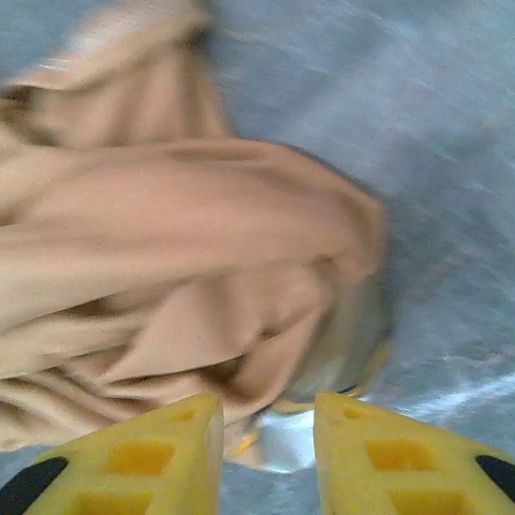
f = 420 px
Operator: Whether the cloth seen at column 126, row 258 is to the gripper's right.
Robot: No.
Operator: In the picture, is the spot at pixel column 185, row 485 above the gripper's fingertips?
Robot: No.
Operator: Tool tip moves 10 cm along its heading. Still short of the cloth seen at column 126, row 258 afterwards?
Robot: No.
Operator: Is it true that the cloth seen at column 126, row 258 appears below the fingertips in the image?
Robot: No.
